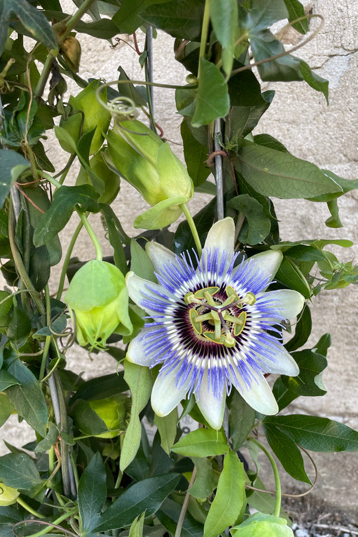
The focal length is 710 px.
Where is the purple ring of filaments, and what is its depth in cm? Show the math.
Location: (208, 352)
Opposite edges: (172, 262), (249, 388)
Size in pixels = √((249 − 172)² + (388 − 262)²) = 148 px
Actual size ≈ 6.2 cm
Depth = focal length × actual size / size in pixels = 710 × 6.2 / 148 = 29.7 cm
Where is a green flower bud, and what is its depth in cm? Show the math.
Location: (150, 167)
Opposite edges: (118, 126), (180, 213)
Size in pixels = √((180 − 118)² + (213 − 126)²) = 107 px
Actual size ≈ 4.3 cm
Depth = focal length × actual size / size in pixels = 710 × 4.3 / 107 = 28.5 cm
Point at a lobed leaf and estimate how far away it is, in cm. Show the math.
Location: (138, 502)
Opposite edges: (92, 530), (179, 475)
Size in pixels = √((179 − 92)² + (530 − 475)²) = 103 px
Actual size ≈ 4.6 cm
Depth = focal length × actual size / size in pixels = 710 × 4.6 / 103 = 31.7 cm
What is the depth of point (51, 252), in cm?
29.5
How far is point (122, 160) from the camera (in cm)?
29.3
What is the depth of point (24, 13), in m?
0.257
